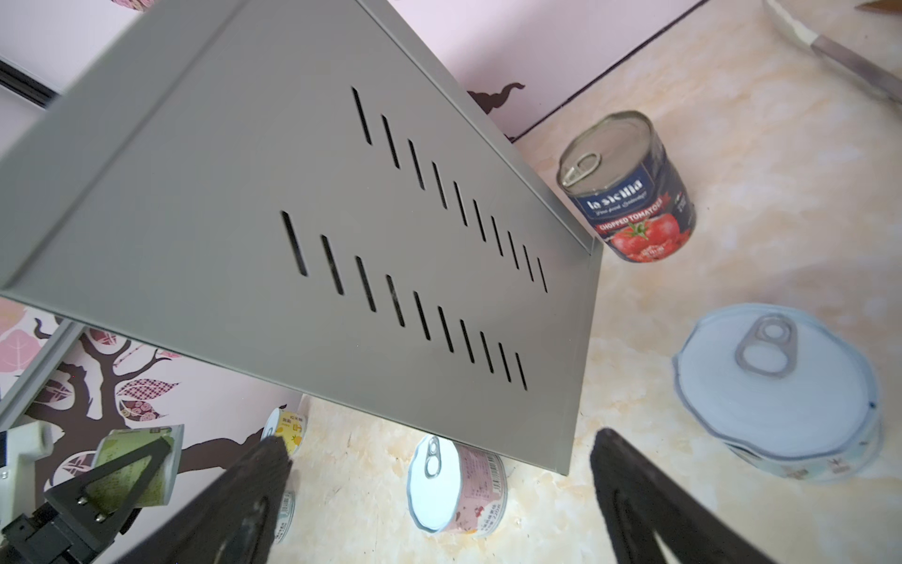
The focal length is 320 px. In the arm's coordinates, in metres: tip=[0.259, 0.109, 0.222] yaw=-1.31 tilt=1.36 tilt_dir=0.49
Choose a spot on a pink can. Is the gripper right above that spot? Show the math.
Pink can: at (455, 474)
Going straight down, the gripper lands at: (684, 530)
Error right in the picture ≈ -0.139 m
Error up in the picture ≈ 0.044 m
Picture right, in the arm's axes = (cos(yaw), sin(yaw)) = (cos(-1.31), sin(-1.31)) = (0.258, -0.966)
Picture up, in the arm's axes = (-sin(yaw), cos(yaw)) = (0.966, 0.258)
Move = error right × picture right + error up × picture up = -0.139 × (0.258, -0.966) + 0.044 × (0.966, 0.258) = (0.007, 0.146) m
Goal = tip + move = (0.259, 0.109) + (0.007, 0.146) = (0.266, 0.255) m
Length of the move = √(0.007² + 0.146²) = 0.146 m
Lined up (within 0.02 m)? 0.146 ≥ 0.02, so no
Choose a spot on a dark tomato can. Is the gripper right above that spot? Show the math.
Dark tomato can: at (618, 177)
Going straight down, the gripper lands at: (684, 530)
Error right in the picture ≈ 0.081 m (measured parallel to the ground, though from here the point appears left of the landing spot)
Error up in the picture ≈ 0.172 m
Picture right, in the arm's axes = (cos(yaw), sin(yaw)) = (cos(-1.31), sin(-1.31)) = (0.258, -0.966)
Picture up, in the arm's axes = (-sin(yaw), cos(yaw)) = (0.966, 0.258)
Move = error right × picture right + error up × picture up = 0.081 × (0.258, -0.966) + 0.172 × (0.966, 0.258) = (0.187, -0.034) m
Goal = tip + move = (0.259, 0.109) + (0.187, -0.034) = (0.446, 0.075) m
Length of the move = √(0.187² + (-0.034)²) = 0.190 m
Lined up (within 0.02 m)? 0.190 ≥ 0.02, so no
